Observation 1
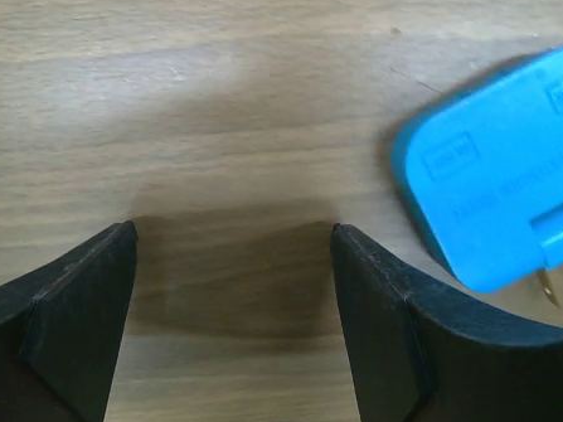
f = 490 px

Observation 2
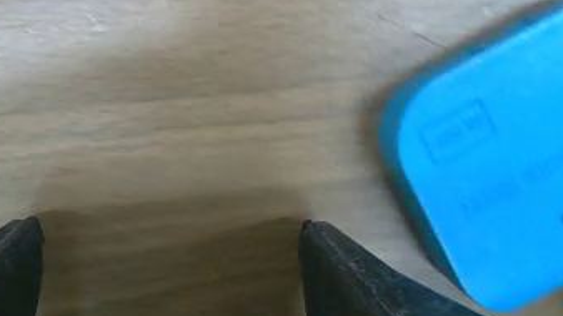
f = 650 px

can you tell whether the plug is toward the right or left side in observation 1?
Right
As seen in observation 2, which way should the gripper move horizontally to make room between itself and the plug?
Left
